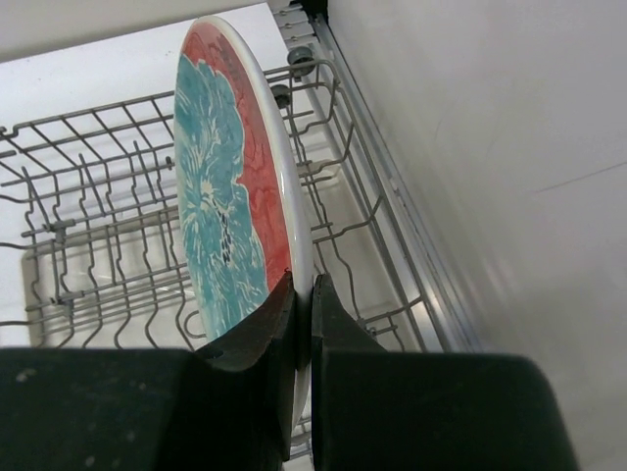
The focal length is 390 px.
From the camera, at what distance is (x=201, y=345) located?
39.6 cm

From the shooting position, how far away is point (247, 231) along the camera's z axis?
21.5 cm

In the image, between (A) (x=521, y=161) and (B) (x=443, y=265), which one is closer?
(A) (x=521, y=161)

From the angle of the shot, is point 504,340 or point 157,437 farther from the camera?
point 504,340

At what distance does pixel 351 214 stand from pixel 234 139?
263 millimetres

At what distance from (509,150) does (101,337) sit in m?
0.431

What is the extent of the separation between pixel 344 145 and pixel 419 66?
11.9cm

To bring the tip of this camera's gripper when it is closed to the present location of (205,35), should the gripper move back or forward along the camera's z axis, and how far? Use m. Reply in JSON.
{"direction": "forward", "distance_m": 0.029}

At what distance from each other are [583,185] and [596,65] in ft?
0.253

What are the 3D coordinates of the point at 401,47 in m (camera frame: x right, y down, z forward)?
(0.093, -0.217, 0.448)

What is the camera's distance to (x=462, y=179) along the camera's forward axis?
40.5 centimetres

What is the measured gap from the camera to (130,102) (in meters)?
0.385

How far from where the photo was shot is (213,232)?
0.272 m

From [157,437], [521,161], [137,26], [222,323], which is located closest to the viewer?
[157,437]

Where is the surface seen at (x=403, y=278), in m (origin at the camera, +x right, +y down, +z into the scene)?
(0.087, 0.049, 0.413)

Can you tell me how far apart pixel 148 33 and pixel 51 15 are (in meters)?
0.123

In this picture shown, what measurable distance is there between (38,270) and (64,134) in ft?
0.689

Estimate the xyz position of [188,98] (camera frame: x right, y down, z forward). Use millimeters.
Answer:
(-82, -83, 236)

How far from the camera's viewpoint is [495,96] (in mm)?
317

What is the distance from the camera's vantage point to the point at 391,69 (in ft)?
1.611

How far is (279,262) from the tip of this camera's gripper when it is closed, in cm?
2.8

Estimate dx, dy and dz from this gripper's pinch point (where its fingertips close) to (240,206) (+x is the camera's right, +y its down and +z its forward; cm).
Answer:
(-4.0, -3.4, 6.8)

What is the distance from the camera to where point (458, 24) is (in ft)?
1.096

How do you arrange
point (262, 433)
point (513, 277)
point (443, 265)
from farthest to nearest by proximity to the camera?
point (443, 265), point (513, 277), point (262, 433)

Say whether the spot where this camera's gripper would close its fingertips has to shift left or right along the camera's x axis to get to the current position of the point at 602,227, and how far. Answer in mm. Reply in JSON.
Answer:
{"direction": "right", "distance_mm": 194}

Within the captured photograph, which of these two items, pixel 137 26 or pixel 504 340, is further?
pixel 137 26

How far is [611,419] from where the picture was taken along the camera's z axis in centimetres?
30.1
